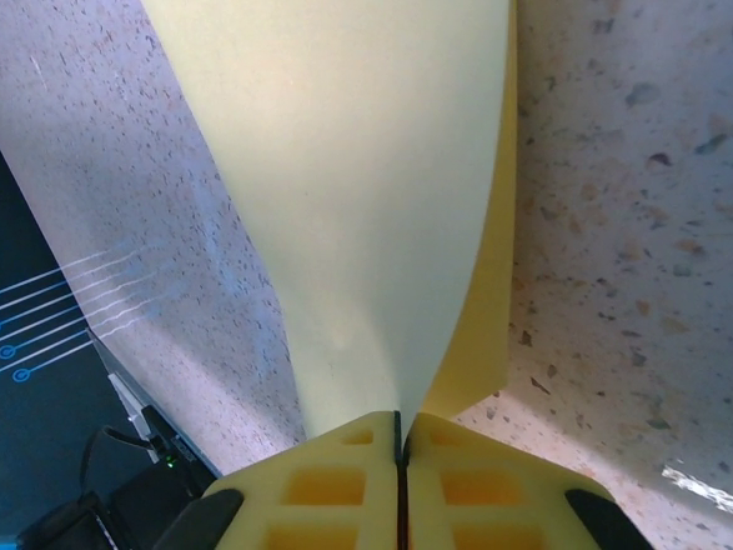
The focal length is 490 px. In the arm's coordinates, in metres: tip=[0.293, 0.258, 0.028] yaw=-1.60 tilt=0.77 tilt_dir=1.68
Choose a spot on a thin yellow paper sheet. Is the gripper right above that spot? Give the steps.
Thin yellow paper sheet: at (341, 74)
Spot straight below the gripper: (443, 400)
Offset right in the picture ≈ -0.033 m
Offset up in the picture ≈ 0.059 m
Picture right, in the arm's axes = (cos(yaw), sin(yaw)) = (cos(-1.60), sin(-1.60)) = (-0.029, -1.000)
Picture up, in the arm's axes = (-sin(yaw), cos(yaw)) = (1.000, -0.029)
Move = offset right · picture right + offset up · picture up = -0.033 · (-0.029, -1.000) + 0.059 · (1.000, -0.029) = (0.060, 0.031) m
New position = tip + move = (0.293, 0.258) + (0.060, 0.031) = (0.353, 0.289) m
Distance to move = √(0.060² + 0.031²) = 0.068 m
Lined up (within 0.02 m)? 0.068 ≥ 0.02, so no
